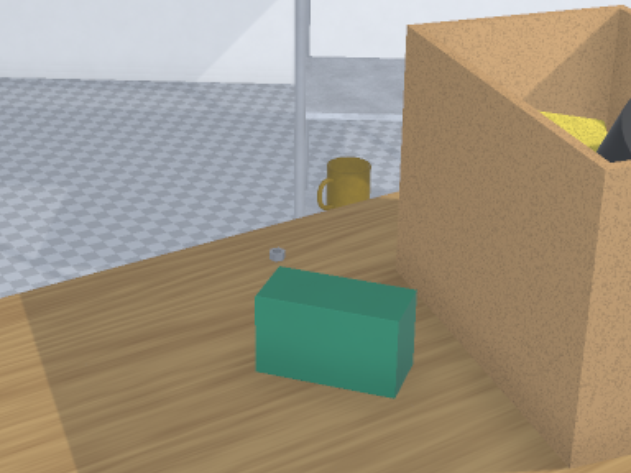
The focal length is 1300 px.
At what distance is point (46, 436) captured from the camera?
2.959ft

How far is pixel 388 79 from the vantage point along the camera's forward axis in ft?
8.038

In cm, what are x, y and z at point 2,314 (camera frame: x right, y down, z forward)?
(-24.9, 6.2, 104.9)

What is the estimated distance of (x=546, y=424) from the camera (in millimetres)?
895

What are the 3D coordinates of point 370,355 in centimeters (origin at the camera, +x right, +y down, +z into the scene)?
(4.0, 8.6, 93.6)

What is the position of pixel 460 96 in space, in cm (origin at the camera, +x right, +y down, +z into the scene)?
(10.7, -10.3, 94.9)

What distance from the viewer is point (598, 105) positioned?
1.112m

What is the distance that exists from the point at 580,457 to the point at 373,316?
6.82 inches

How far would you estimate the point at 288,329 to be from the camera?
95.0 cm

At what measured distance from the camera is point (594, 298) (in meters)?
0.814

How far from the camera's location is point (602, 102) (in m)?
1.112

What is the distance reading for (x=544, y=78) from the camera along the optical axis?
108.1 cm

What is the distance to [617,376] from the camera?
850 millimetres
